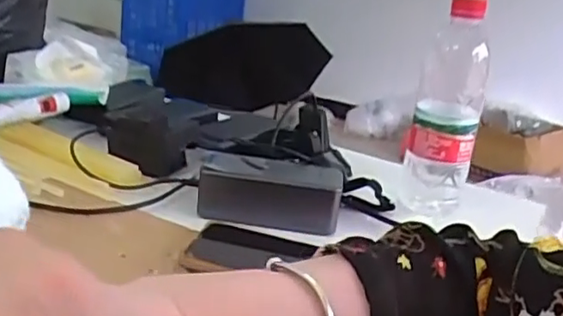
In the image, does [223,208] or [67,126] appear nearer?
[223,208]

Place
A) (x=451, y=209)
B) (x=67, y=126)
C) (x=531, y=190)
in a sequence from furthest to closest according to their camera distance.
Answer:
(x=531, y=190), (x=67, y=126), (x=451, y=209)

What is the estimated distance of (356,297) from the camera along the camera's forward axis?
0.854ft

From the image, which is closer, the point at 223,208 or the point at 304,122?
the point at 223,208

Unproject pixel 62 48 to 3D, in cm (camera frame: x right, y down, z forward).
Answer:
(-33.4, -16.8, 92.5)

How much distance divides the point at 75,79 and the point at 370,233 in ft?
1.825

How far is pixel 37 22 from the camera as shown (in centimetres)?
99.5

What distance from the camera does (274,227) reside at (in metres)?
0.572

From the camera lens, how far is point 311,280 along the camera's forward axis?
0.258m

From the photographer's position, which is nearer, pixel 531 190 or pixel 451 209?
pixel 451 209

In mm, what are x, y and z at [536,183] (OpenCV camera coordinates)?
(987, 100, 2408)

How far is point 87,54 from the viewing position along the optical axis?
0.910 m

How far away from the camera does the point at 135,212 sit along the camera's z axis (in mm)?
558

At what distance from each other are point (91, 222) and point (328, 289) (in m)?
0.324

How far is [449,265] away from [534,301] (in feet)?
0.127

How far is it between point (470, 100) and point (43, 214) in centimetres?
41.5

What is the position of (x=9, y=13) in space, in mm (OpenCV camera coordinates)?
(-422, -224, 935)

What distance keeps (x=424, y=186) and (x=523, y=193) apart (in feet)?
6.144

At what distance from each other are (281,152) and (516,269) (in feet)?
1.144

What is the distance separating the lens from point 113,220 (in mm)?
537

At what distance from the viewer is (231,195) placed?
1.837ft

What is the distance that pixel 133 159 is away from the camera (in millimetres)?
631

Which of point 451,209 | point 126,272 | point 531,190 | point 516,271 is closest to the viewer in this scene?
point 516,271
